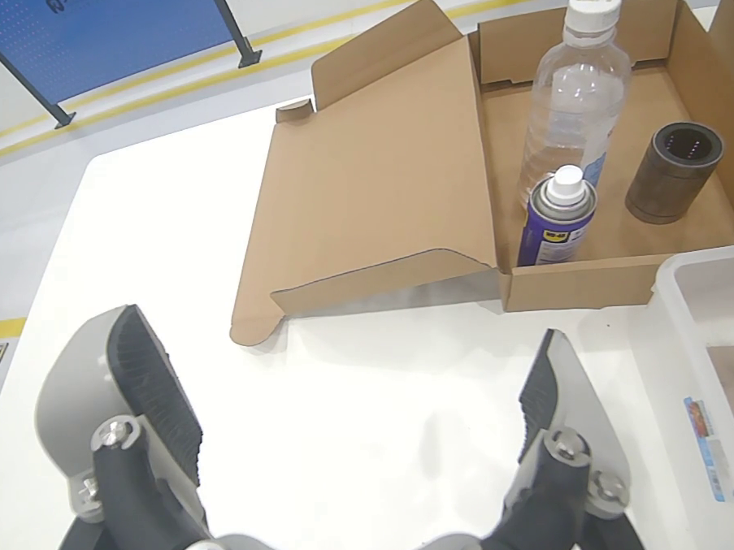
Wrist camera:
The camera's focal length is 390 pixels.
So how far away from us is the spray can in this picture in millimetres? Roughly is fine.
That's 260 mm.

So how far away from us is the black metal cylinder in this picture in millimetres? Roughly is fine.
That's 299 mm.

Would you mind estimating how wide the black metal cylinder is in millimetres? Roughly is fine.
Maybe 52 mm.

